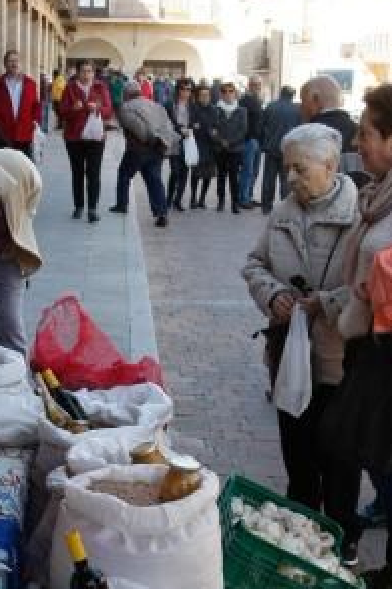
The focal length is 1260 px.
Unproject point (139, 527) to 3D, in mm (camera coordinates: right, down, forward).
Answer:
(-159, 660, 3515)

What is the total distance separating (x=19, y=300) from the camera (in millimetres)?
6510

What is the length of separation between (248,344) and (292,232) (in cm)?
508

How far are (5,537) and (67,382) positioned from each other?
5.53ft

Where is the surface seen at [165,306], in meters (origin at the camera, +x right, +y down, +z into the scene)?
(-0.28, 0.12, 11.86)

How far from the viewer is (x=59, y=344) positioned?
5585 mm

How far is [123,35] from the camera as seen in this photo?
7348cm

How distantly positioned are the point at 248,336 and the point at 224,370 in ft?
4.63

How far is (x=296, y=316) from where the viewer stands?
16.4ft

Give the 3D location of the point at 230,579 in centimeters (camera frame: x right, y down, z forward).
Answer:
(12, 101, 436)

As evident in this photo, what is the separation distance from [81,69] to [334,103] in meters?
10.3

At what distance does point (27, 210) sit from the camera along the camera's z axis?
6184 millimetres

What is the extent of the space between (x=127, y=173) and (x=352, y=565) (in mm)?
11977

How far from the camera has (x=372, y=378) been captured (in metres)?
4.62

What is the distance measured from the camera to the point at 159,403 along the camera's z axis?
192 inches

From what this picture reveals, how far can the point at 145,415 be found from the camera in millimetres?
4747

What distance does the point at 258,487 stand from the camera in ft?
16.1

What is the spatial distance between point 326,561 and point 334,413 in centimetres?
55
